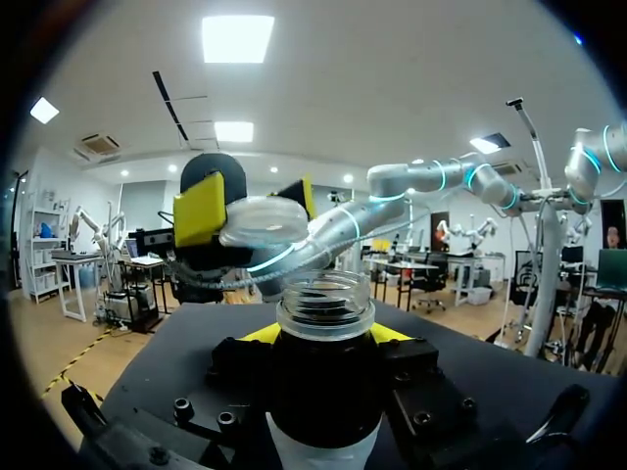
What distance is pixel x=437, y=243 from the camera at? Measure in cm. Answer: 466 cm.
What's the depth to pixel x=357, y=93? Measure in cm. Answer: 179 cm.
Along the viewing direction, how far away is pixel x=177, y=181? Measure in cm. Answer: 385 cm.
